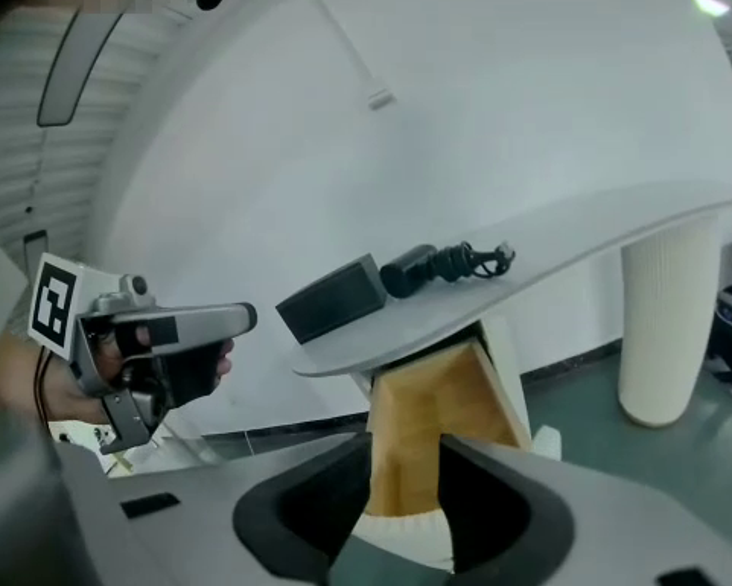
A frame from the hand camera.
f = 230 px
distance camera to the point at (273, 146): 837 millimetres
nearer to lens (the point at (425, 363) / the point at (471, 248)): the point at (471, 248)
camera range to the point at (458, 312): 261 millimetres
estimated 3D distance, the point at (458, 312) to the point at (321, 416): 1315 millimetres
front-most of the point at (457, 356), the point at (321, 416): the point at (457, 356)
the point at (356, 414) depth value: 1193 millimetres
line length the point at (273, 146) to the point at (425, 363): 964 millimetres
